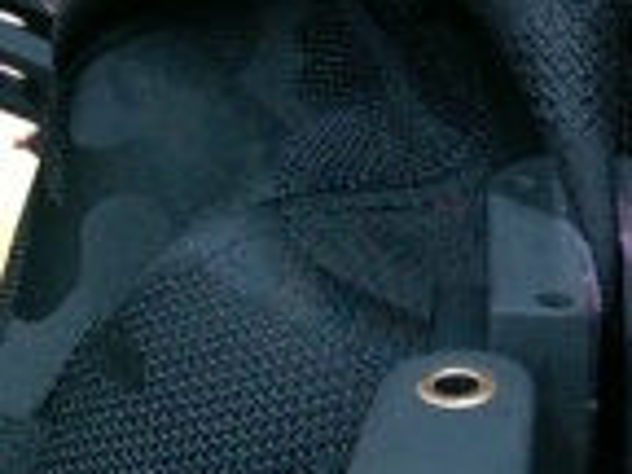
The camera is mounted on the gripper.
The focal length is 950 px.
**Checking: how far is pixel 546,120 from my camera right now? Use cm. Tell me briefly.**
From the lens, pixel 546,120 is about 9.4 centimetres away.

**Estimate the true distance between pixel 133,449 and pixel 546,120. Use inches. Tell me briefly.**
Measured point to point, pixel 133,449 and pixel 546,120 are 2.0 inches apart.

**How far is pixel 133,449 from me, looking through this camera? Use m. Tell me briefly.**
From the viewpoint of this photo, pixel 133,449 is 0.093 metres away.

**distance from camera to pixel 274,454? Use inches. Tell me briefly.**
From where the picture was taken, pixel 274,454 is about 3.5 inches away.

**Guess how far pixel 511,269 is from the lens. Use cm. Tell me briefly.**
From the lens, pixel 511,269 is about 8.2 centimetres away.

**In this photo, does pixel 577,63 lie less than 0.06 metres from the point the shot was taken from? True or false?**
false

